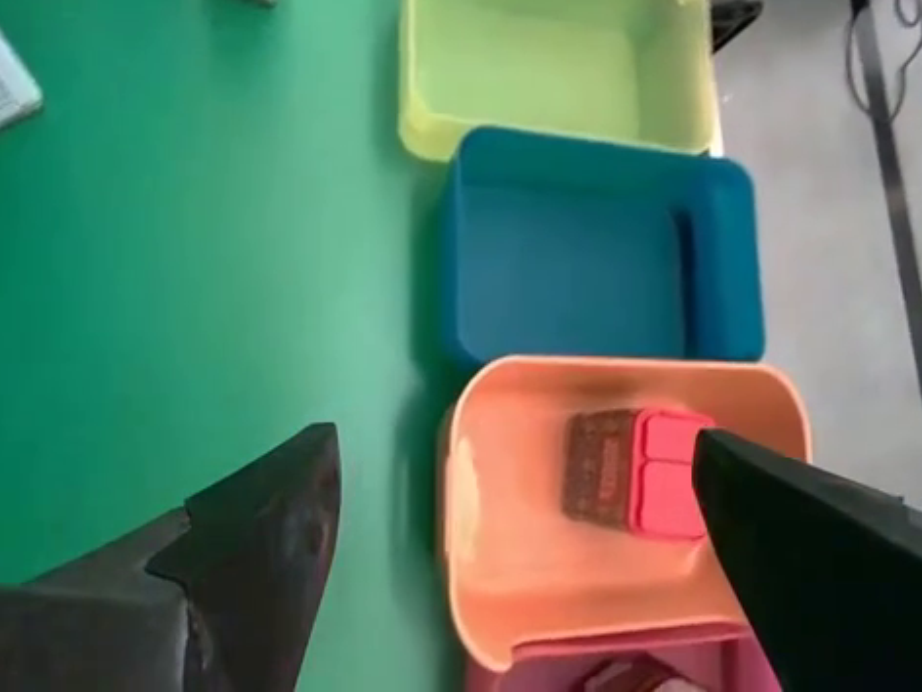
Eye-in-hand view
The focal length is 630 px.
To get the orange bin at pixel <504, 573> to the red-lidded box at pixel <633, 468>, which way does it have to go in the frame: down or up?
(A) down (B) up
(B) up
Looking at the picture, are the fingertips to the right or to the left of the red-lidded box at pixel <633, 468>?
(A) left (B) right
(A) left
